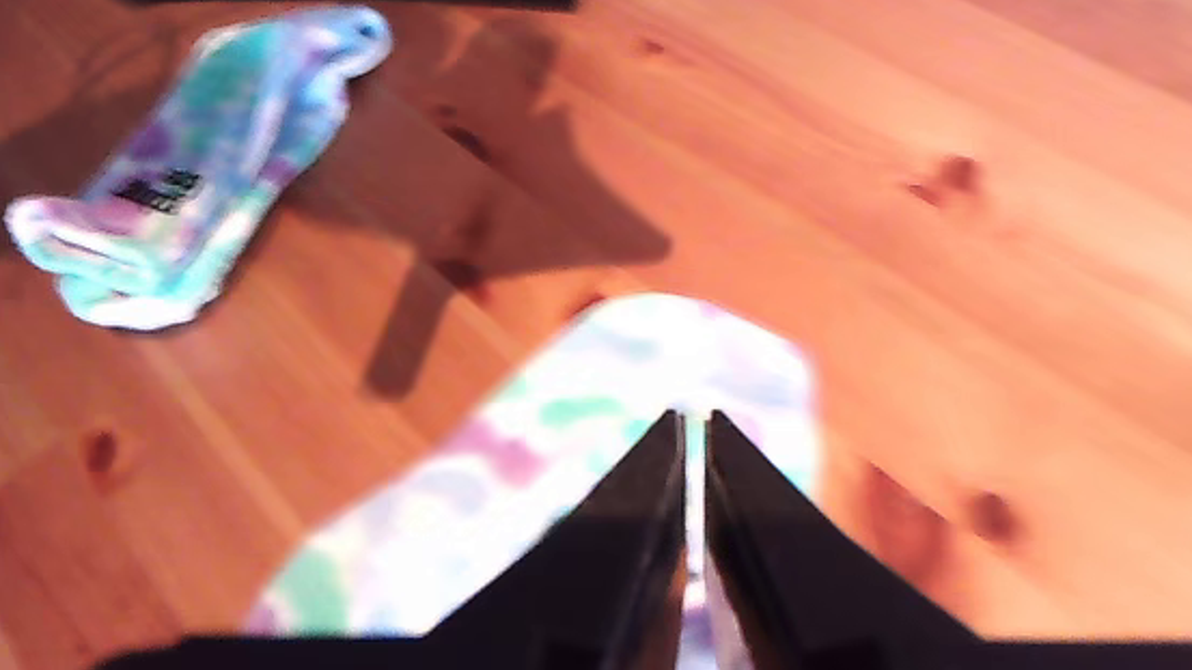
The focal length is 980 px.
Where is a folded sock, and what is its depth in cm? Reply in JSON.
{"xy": [201, 169], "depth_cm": 41.9}
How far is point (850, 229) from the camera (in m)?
0.364
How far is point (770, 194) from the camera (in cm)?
37.9
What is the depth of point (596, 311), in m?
0.329
